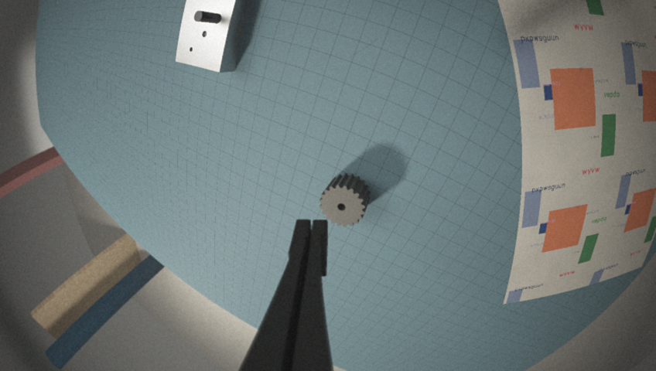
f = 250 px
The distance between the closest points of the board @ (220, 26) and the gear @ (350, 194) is 12.1 centimetres.
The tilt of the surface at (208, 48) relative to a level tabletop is 0°.
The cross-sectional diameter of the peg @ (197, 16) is 0.9 centimetres.
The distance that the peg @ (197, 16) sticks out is 2.1 centimetres.
